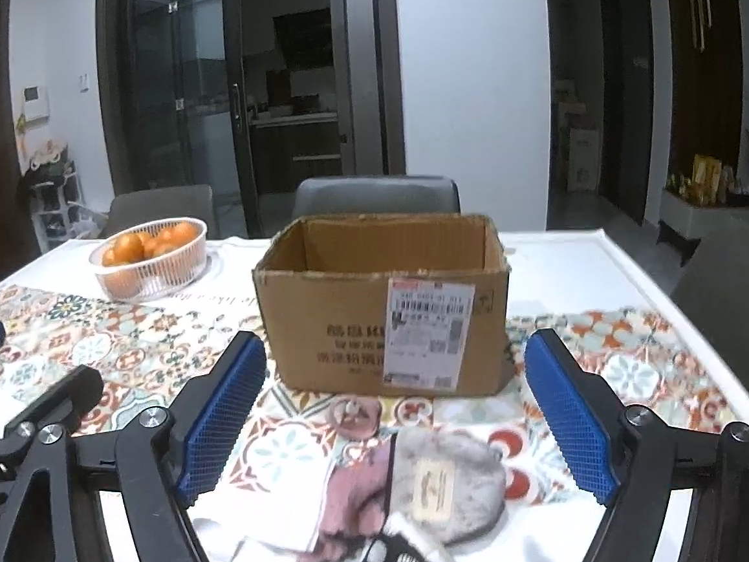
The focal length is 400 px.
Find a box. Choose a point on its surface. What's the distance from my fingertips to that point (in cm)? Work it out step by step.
Where the fingertips would meet: pixel (397, 335), depth ≈ 12.9 cm
Box: pixel (325, 277), depth ≈ 34.2 cm
Forward = object depth − fingertip depth = 34.2 − 12.9 = 21.3 cm
Right of the fingertips ≈ -6.1 cm
Down from the fingertips ≈ 0.9 cm
Straight-line distance = √(forward² + right² + down²) = √(21.3² + (-6.1)² + 0.9²) = 22.2 cm
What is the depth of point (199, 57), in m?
1.621
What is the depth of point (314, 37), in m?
3.418
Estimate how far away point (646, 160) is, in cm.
250.8
